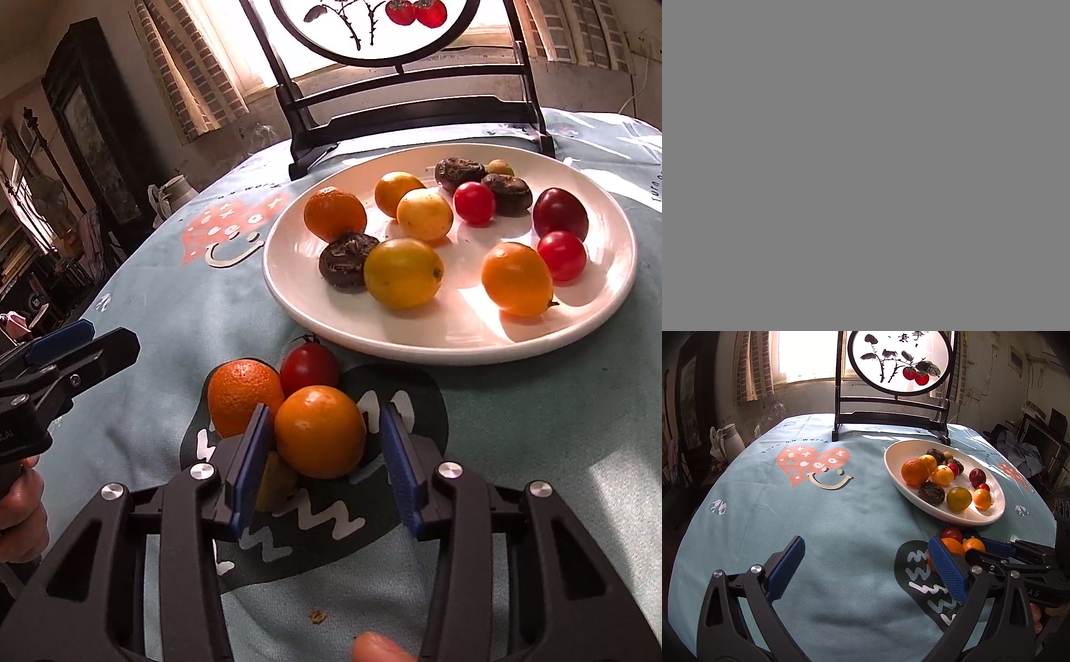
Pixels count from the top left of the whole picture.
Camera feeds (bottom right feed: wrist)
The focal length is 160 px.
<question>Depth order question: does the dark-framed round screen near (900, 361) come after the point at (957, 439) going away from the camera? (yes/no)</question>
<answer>no</answer>
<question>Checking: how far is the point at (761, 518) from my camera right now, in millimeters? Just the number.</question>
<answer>184</answer>
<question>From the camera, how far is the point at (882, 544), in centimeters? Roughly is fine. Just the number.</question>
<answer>18</answer>
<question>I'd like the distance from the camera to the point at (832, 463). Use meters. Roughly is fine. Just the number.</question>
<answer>0.30</answer>
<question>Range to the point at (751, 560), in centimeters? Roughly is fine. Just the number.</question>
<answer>14</answer>
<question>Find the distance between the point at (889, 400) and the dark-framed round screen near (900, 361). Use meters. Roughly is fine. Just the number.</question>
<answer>0.13</answer>
